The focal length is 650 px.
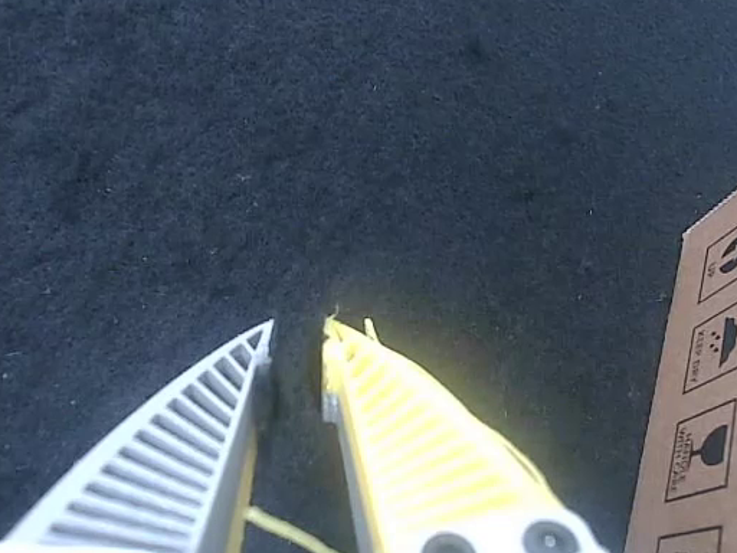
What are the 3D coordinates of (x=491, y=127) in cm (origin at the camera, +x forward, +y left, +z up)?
(23.3, -4.4, 5.3)

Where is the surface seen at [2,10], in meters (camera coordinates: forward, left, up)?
(0.210, 0.120, 0.087)

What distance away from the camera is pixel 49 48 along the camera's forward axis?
0.207 m

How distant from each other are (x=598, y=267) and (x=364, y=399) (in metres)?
0.126

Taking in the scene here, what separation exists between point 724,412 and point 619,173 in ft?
0.344

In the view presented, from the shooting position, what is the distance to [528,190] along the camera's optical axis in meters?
0.223

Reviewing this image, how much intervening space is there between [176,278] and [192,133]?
2.01 inches

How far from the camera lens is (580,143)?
0.239m

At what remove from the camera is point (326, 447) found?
0.556 feet

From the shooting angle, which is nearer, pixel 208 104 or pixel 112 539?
pixel 112 539

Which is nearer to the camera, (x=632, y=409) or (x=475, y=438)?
(x=475, y=438)

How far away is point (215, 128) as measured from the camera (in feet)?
0.677

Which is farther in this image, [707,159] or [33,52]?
[707,159]

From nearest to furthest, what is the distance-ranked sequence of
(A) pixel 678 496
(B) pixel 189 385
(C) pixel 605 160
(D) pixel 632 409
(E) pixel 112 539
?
1. (E) pixel 112 539
2. (B) pixel 189 385
3. (A) pixel 678 496
4. (D) pixel 632 409
5. (C) pixel 605 160

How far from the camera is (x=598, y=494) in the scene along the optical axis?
181 mm

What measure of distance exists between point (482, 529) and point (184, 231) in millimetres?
134

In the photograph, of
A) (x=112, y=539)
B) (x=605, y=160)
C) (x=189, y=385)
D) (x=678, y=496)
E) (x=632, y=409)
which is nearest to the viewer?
(x=112, y=539)

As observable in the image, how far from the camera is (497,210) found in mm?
216

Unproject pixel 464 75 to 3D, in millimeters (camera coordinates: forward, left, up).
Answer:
(242, -36, 75)

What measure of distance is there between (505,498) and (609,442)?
0.112m

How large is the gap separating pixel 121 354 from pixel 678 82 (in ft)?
0.772

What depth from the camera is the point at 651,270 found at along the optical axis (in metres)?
0.219

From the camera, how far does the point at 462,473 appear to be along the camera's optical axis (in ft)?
0.313
